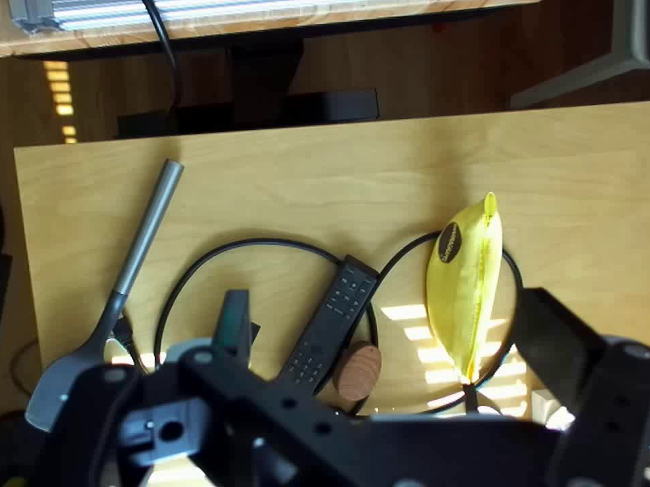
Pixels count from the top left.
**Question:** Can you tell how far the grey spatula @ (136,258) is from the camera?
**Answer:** approx. 536mm

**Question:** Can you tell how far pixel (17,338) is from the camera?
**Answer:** approx. 1257mm

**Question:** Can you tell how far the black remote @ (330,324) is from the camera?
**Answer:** approx. 576mm

